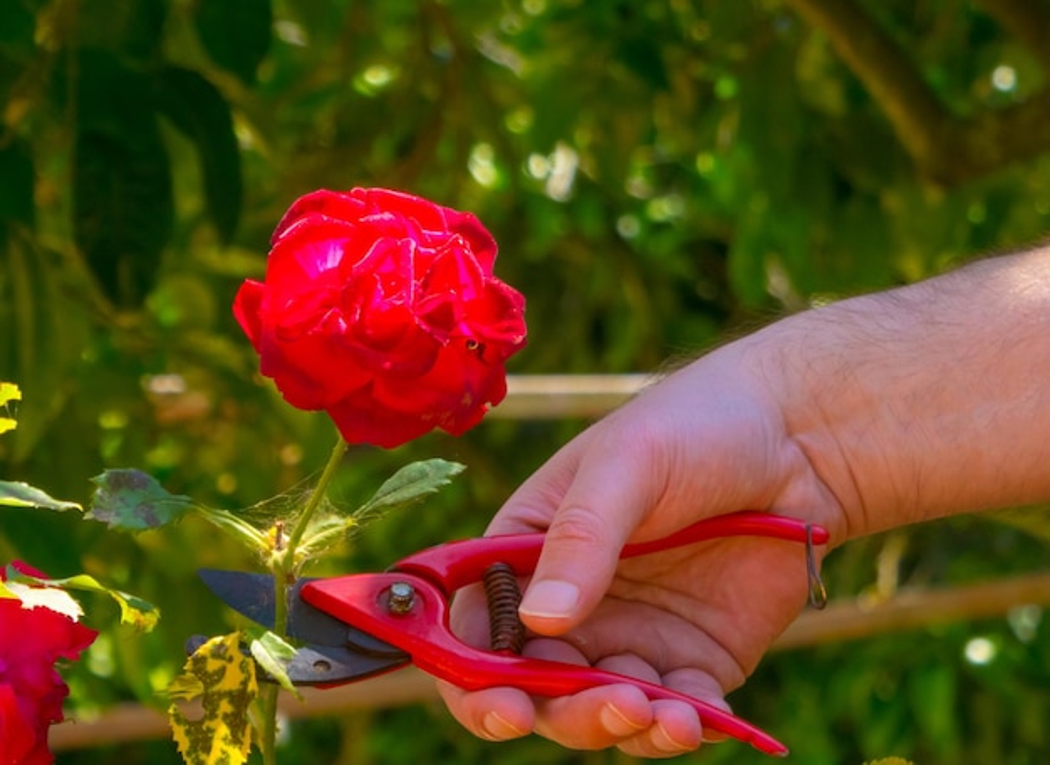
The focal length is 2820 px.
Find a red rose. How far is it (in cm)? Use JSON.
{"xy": [384, 316], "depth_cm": 78.9}
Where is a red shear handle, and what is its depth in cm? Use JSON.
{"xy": [480, 663], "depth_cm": 90.1}
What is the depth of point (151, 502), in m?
0.79
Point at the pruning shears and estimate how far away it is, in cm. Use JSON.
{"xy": [423, 628], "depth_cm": 91.9}
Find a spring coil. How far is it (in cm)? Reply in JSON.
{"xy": [504, 609], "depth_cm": 93.4}
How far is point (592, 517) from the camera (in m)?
0.93
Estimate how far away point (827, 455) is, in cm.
106.5
